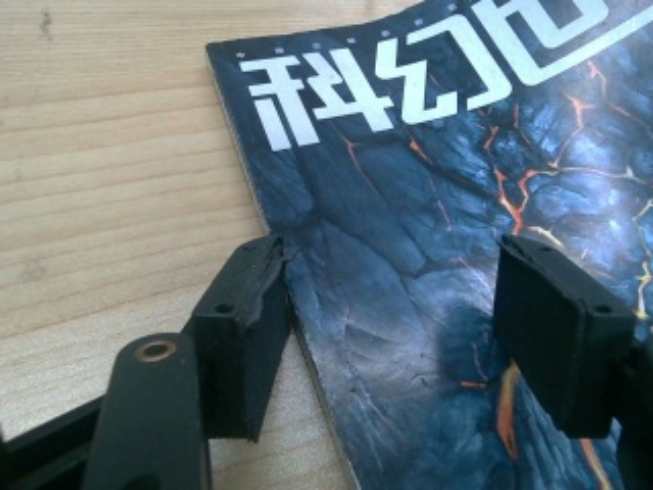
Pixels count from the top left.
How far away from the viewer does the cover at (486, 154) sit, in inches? 5.4 inches.
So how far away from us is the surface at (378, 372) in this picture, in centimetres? Maybe 10.1 centimetres.
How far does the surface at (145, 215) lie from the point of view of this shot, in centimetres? It's 12.6 centimetres away.
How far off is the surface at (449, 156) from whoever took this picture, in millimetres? About 136 millimetres from the camera.
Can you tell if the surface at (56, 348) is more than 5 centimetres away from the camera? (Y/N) Y
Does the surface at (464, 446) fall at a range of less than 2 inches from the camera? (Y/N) N
